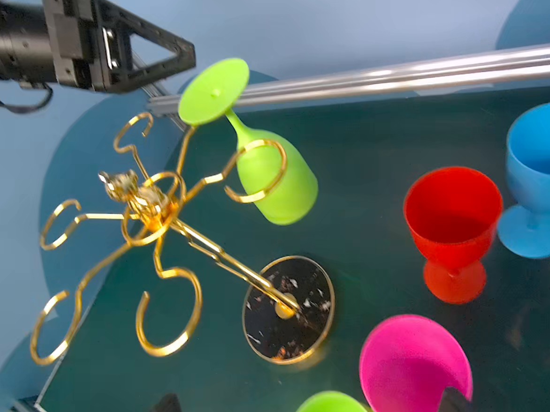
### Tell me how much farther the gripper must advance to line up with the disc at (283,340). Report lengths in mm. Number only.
282

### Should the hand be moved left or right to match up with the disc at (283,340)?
left

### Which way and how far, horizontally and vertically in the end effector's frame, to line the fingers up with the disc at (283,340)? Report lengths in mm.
25 to the left, then 260 down

